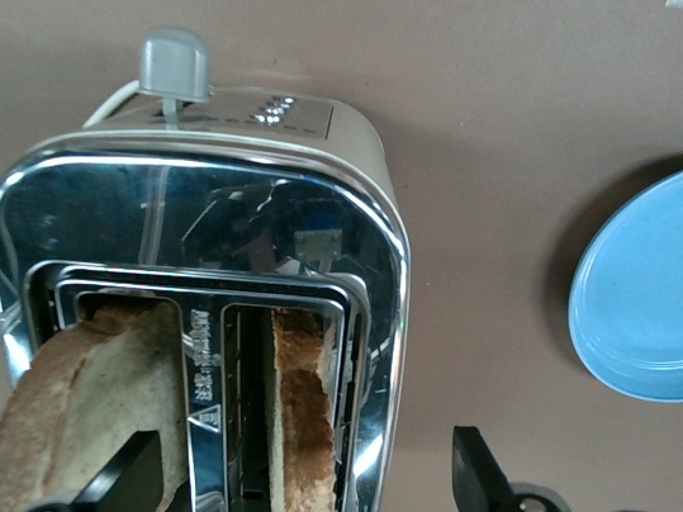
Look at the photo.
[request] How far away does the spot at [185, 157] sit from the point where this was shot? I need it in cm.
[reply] 15.1 centimetres
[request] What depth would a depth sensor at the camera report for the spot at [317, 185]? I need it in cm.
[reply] 15.4 centimetres
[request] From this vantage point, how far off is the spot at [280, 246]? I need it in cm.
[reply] 16.1 centimetres
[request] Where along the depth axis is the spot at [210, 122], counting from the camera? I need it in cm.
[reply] 18.2 centimetres
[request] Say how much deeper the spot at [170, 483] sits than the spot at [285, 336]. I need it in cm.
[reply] 2.9 centimetres
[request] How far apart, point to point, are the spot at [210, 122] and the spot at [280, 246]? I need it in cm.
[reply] 5.9 centimetres
